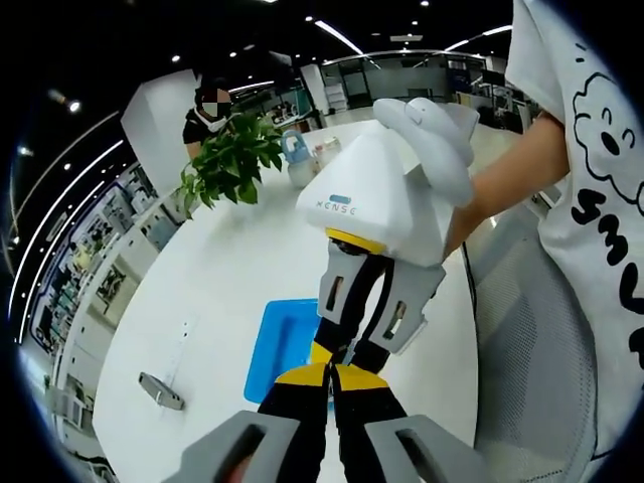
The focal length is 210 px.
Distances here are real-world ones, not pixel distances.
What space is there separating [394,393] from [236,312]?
0.340 metres

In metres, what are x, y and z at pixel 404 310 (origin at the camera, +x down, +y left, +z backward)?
(0.033, -0.045, -0.128)

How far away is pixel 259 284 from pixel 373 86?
5732 mm

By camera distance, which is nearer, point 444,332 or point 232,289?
point 444,332

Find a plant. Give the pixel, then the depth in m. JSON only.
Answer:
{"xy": [232, 162], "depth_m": 0.468}

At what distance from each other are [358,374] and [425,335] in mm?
230

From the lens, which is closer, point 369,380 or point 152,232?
point 369,380

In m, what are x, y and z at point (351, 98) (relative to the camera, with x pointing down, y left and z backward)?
(-4.059, -0.467, -4.212)

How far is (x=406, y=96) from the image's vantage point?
400.8cm

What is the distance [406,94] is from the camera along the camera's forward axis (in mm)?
3966

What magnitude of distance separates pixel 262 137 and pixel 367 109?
5.173m

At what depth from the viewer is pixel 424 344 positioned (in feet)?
0.890

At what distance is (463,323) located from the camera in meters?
0.271

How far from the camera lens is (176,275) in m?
0.579

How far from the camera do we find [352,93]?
412.0cm

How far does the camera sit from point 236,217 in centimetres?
70.0

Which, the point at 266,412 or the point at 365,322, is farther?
the point at 365,322

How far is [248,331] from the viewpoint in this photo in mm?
366
